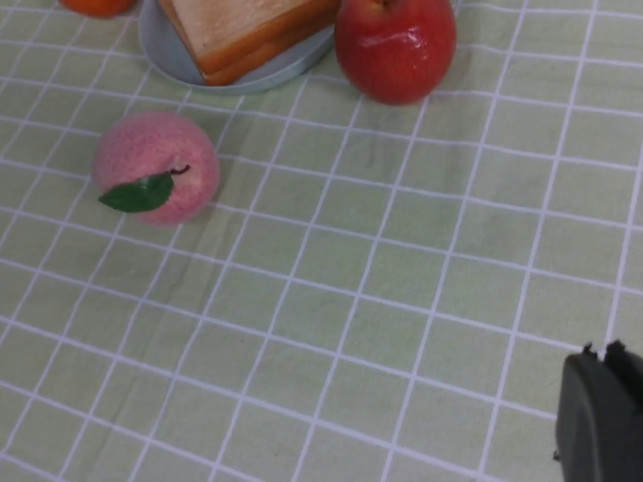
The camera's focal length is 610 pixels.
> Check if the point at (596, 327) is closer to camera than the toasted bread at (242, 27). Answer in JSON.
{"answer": true}
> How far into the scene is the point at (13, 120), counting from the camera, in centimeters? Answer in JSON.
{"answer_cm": 55.3}
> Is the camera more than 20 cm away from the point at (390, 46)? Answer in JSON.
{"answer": true}
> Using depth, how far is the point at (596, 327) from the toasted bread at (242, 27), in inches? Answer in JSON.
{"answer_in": 12.8}
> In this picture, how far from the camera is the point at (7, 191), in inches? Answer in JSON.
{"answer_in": 20.2}
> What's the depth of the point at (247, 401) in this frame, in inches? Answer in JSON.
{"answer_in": 14.5}
